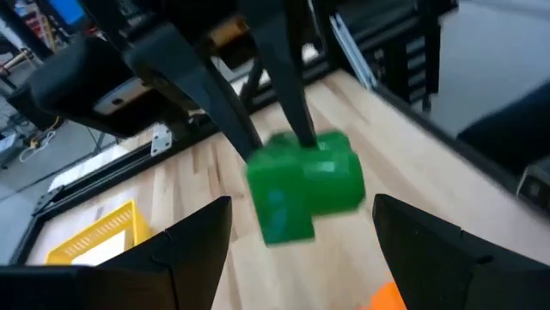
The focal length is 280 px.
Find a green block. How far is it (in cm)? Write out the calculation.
Location: (306, 183)
Edge pixels: (252, 195), (361, 171)
Span in the image = sqrt((361 - 252)^2 + (195 - 171)^2) = 112 px
Physical span ≈ 3.8 cm
Depth = focal length * physical span / span in the image = 280 * 3.8 / 112 = 9.5 cm
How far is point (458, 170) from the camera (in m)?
0.335
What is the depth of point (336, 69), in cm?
59.4
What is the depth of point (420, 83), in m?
0.662
